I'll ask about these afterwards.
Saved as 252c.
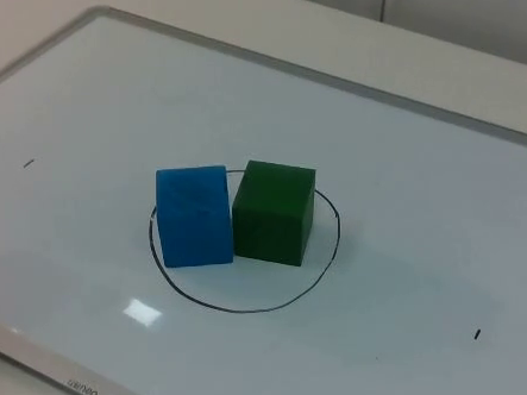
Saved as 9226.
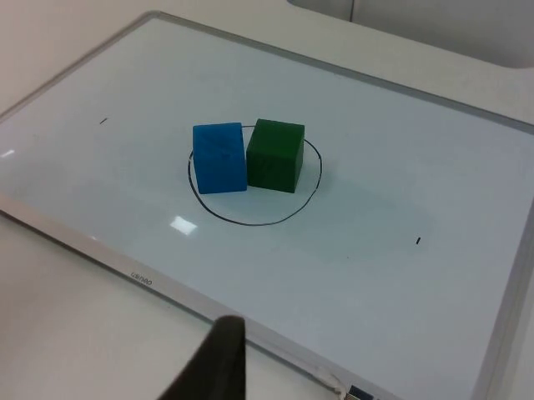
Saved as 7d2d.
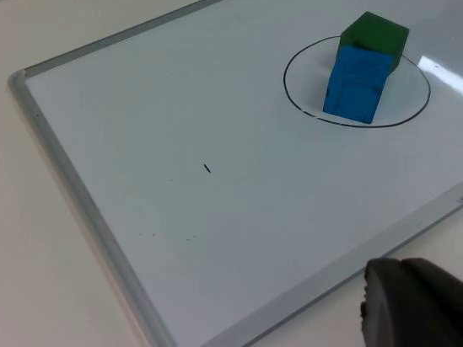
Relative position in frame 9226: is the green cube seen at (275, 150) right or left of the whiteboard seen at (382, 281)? Left
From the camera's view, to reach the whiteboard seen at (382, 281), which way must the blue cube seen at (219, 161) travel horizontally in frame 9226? Right
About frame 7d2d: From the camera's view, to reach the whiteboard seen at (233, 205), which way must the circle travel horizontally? Left
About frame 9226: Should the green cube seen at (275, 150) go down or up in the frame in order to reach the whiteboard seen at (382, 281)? Down
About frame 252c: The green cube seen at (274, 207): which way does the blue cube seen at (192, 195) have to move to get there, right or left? Right
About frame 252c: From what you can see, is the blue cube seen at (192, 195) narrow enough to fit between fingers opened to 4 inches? Yes
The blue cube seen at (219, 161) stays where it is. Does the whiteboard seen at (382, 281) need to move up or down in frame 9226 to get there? Up
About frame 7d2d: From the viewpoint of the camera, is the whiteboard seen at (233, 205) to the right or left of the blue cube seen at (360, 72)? Left
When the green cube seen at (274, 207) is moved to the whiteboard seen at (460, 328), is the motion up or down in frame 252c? Down
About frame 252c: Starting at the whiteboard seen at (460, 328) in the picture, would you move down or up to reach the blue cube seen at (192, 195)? Up
